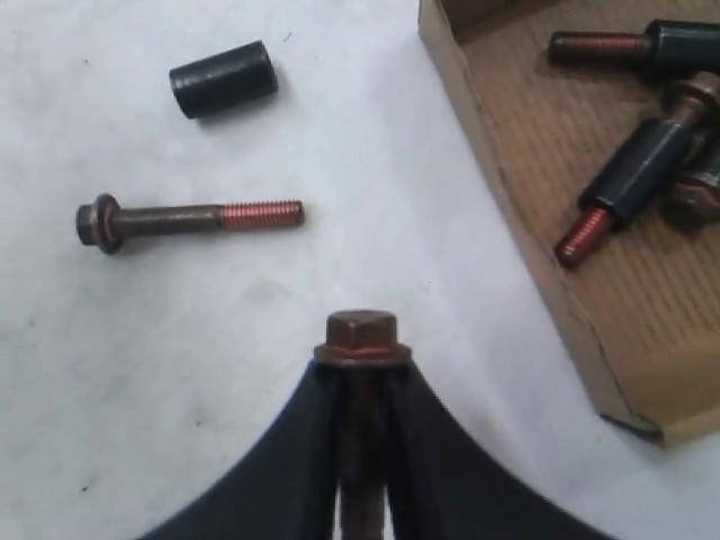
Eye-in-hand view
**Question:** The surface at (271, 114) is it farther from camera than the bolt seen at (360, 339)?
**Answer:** Yes.

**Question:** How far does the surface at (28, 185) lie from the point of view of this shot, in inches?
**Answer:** Roughly 8.0 in.

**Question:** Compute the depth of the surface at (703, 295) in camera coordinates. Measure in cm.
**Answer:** Roughly 18.2 cm.

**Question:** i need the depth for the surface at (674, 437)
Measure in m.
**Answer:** Roughly 0.139 m.

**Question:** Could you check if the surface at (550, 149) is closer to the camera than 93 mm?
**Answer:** No.

